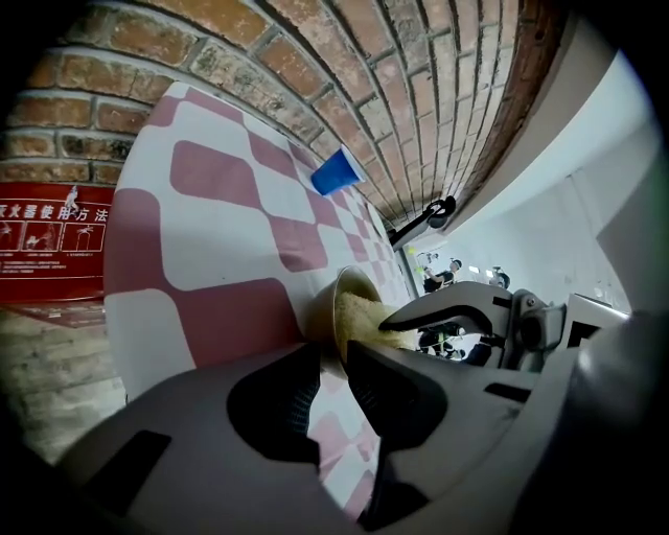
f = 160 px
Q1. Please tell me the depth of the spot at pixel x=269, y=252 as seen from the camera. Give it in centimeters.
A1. Its depth is about 13.9 cm.

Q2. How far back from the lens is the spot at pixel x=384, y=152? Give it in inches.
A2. About 14.6 in.

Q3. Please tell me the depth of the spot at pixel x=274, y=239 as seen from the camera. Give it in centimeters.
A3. Its depth is about 14.9 cm.

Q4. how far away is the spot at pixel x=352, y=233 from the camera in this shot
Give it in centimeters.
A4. That's 34.5 cm.

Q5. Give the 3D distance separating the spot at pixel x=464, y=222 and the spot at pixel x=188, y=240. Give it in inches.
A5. 77.6 in or so.

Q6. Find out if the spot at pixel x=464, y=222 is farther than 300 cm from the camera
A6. no

